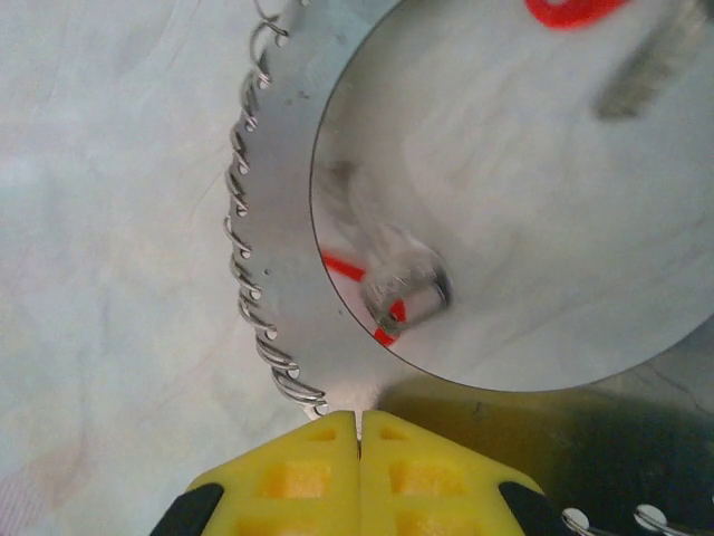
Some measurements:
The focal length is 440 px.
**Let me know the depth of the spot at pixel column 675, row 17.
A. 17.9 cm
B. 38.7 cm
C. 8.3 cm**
C. 8.3 cm

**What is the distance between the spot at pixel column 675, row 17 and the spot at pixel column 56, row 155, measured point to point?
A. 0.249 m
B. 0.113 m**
A. 0.249 m

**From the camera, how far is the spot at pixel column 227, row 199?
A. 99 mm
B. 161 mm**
B. 161 mm

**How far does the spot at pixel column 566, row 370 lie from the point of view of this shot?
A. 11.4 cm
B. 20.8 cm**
A. 11.4 cm

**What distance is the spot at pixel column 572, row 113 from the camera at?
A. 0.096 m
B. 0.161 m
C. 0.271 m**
A. 0.096 m

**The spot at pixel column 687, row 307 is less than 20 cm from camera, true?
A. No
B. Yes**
B. Yes

